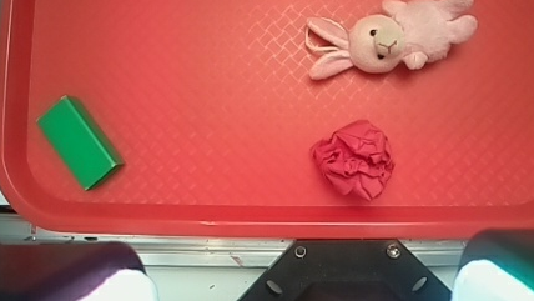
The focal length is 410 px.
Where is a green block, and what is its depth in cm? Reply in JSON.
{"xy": [80, 141], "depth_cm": 27.7}
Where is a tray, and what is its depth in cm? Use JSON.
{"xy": [283, 217], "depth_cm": 27.1}
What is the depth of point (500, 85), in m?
0.282
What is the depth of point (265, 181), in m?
0.282
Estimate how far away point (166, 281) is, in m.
0.281
